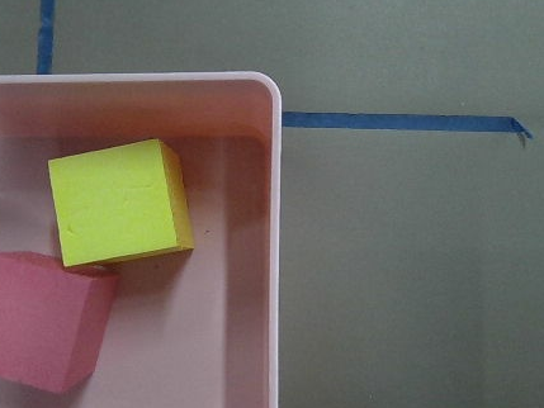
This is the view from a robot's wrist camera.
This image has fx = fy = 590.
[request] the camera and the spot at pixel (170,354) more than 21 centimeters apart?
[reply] Yes
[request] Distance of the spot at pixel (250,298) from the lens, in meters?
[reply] Roughly 0.371 meters
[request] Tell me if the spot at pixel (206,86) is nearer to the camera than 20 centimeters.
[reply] No
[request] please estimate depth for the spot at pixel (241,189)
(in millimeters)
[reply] Roughly 376 millimeters
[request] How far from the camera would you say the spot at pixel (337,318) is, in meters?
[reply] Roughly 0.371 meters
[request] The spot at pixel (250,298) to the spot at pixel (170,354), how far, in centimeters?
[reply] Roughly 6.1 centimeters
